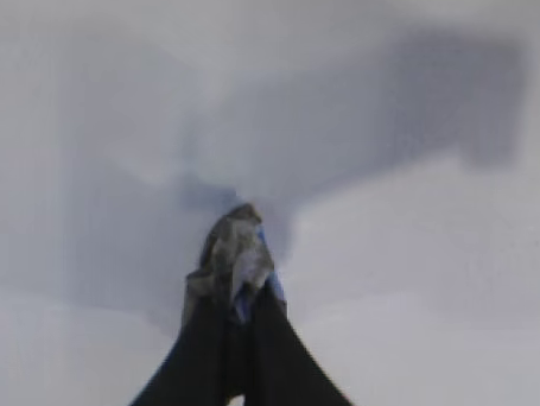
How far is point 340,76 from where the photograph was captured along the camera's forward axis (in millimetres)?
121

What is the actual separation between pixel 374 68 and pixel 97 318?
8.4 centimetres

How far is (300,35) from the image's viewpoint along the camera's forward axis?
0.382ft

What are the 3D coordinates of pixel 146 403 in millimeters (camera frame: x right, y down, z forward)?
(-17, 27, 79)

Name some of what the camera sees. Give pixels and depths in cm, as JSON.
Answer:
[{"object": "small crumpled grey-blue paper scrap", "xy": [236, 254], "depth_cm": 12.0}]

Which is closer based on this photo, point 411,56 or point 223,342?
point 223,342

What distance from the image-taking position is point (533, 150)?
13.2cm

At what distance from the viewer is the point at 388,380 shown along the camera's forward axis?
15.1cm

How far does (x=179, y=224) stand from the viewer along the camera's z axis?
129mm

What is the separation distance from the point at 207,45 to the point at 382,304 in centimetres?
7.4

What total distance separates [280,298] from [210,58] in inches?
2.21

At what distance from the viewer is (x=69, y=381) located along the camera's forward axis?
14.1 cm

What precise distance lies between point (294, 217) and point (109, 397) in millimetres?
65

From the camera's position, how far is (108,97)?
11.7cm

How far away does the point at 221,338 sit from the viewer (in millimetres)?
98

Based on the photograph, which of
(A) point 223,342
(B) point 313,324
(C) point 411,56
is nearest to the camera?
(A) point 223,342

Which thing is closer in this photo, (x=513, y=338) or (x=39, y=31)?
(x=39, y=31)

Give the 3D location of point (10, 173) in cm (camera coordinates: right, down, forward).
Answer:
(-5.5, -0.6, 12.0)
